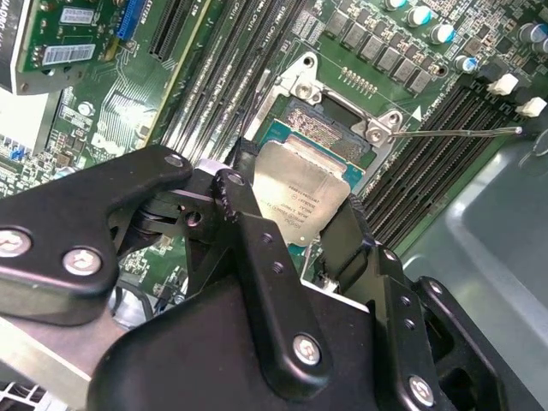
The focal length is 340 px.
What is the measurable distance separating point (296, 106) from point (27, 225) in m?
0.146

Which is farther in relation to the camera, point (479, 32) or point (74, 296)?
point (479, 32)

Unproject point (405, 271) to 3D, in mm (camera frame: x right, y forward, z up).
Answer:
(86, 220, -44)

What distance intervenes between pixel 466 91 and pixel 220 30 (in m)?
0.131

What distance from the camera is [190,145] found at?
0.194m

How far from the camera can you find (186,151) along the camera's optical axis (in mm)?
196

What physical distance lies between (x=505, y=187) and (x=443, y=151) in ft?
0.124

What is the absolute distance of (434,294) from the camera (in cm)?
11.2

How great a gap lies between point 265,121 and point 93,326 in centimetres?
14.7

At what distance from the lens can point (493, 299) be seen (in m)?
0.156

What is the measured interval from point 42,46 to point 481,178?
0.736ft

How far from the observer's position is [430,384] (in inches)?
2.82

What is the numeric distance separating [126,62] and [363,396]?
185 millimetres

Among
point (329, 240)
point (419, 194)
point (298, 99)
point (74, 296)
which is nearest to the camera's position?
point (74, 296)

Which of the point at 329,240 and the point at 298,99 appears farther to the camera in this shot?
the point at 298,99

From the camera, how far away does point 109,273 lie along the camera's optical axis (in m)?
0.063

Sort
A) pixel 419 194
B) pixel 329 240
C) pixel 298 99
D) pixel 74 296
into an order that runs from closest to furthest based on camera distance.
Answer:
pixel 74 296 < pixel 329 240 < pixel 298 99 < pixel 419 194

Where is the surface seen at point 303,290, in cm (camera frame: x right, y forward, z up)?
(0.7, 7.8, -2.0)

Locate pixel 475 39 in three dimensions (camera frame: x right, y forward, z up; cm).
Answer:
(10.1, 16.8, 8.2)

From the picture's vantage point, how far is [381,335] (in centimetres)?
8.3

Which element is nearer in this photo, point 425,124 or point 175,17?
point 175,17

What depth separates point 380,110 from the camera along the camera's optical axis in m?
0.186

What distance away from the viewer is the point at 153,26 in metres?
0.170
